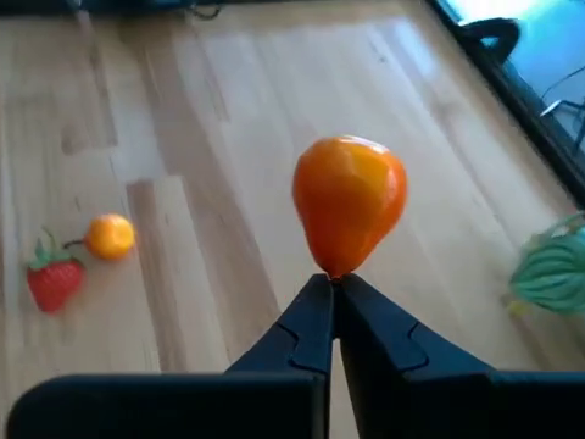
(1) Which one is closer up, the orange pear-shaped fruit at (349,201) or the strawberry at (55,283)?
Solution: The nearer one is the orange pear-shaped fruit.
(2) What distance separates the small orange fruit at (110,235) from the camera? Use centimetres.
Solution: 27.4 cm, roughly.
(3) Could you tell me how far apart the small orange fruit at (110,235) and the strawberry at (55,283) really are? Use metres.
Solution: About 0.044 m, straight-line.
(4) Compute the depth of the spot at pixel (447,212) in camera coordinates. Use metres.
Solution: Around 0.360 m.
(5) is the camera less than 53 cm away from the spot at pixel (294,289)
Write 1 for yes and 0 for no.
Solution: 1
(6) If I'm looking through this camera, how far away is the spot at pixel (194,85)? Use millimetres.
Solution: It's roughly 387 mm from the lens.
